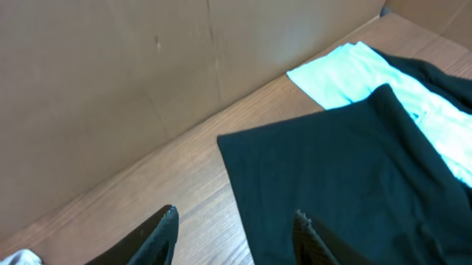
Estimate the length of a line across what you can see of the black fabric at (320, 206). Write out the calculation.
True size ≈ 39.3 cm
Edges: (245, 229), (446, 168)
Apparent size = √((446 − 245)² + (229 − 168)²) = 210 px
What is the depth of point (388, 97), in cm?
53.6
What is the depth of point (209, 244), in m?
0.43
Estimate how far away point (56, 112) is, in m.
0.33
